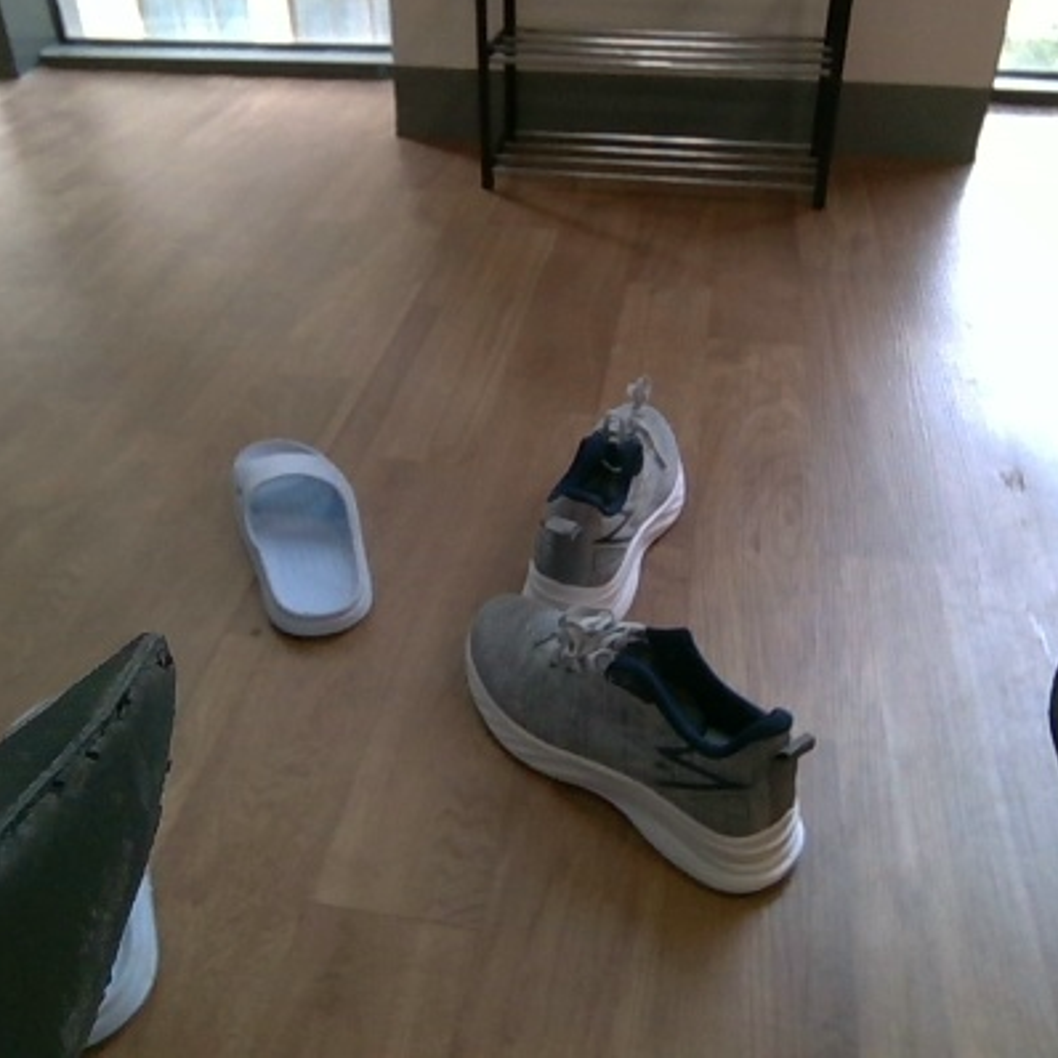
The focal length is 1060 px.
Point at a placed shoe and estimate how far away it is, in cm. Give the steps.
Position in the image: (612, 705)
Endpoints: (480, 612), (801, 829)
Apparent size = √((801 − 480)² + (829 − 612)²) = 387 px
Real size ≈ 24.4 cm
Distance = focal length × real size ÷ apparent size = 1060 × 24.4 ÷ 387 = 66.8 cm
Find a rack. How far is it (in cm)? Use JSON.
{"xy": [517, 49], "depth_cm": 161.0}
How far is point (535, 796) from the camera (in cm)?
67.7
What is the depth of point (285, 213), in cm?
148.9
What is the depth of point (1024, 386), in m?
1.090
